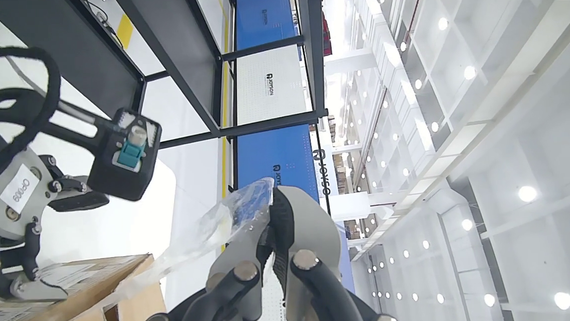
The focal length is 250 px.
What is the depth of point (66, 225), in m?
0.380
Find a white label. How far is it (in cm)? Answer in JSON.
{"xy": [18, 191], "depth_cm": 17.1}
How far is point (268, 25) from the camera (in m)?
3.214
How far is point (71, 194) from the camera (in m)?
0.231
